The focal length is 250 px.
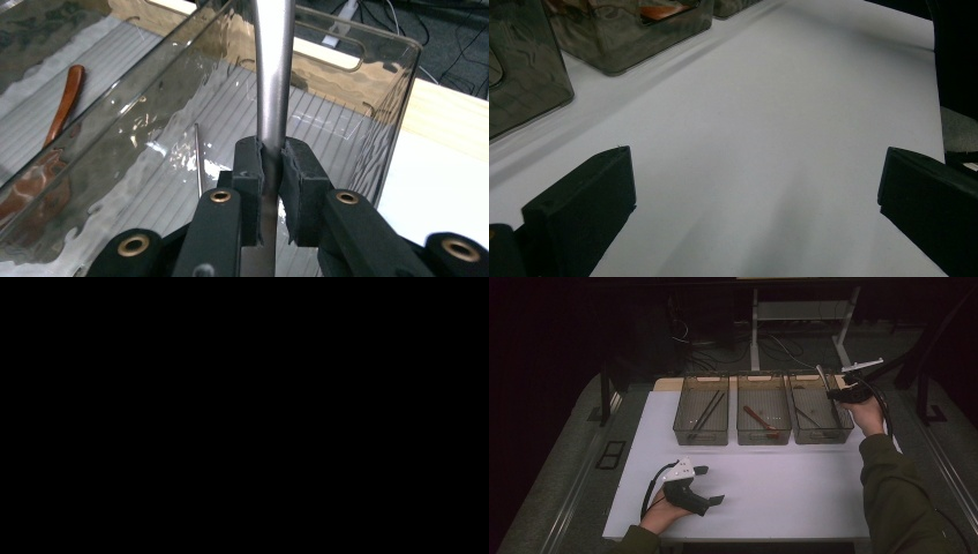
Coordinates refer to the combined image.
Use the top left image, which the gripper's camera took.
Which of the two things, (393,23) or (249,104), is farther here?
(393,23)

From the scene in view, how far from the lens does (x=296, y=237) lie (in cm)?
7.4

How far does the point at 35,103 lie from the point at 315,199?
0.304 meters

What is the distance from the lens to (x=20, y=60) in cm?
25.4

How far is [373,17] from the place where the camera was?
1396mm

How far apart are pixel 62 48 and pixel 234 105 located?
214mm

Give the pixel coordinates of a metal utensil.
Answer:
(274, 86)

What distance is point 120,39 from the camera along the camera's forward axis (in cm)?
30.4

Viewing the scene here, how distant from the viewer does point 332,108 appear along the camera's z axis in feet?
0.800

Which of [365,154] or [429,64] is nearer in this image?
[365,154]

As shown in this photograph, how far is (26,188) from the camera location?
0.139 meters

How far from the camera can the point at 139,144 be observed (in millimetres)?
195

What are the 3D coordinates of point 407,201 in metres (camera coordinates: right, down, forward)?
(0.128, 0.049, 0.195)

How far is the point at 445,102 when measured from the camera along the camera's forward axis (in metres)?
0.248

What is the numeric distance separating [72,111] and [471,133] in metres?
0.379

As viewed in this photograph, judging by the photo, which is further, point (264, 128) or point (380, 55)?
point (380, 55)

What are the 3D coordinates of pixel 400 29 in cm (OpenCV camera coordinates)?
(85.0, -59.1, 134.9)

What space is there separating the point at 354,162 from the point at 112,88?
7.74 inches
